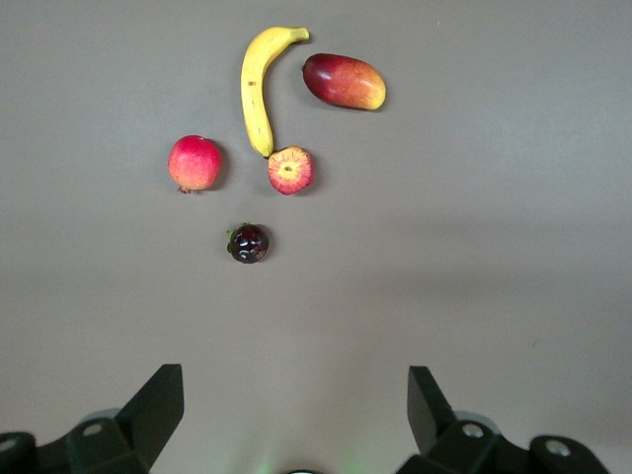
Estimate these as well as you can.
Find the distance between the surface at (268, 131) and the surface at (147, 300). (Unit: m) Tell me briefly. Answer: About 0.353 m, straight-line.
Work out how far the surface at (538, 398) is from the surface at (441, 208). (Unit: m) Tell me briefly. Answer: Somewhere around 0.378 m.
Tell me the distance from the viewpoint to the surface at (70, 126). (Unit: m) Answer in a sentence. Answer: It's 0.602 m away.
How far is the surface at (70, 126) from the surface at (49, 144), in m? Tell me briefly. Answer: Straight line: 0.047 m.
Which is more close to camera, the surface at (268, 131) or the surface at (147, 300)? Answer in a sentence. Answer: The surface at (268, 131) is closer to the camera.
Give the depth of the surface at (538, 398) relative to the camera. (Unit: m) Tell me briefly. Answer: Maybe 0.658 m.
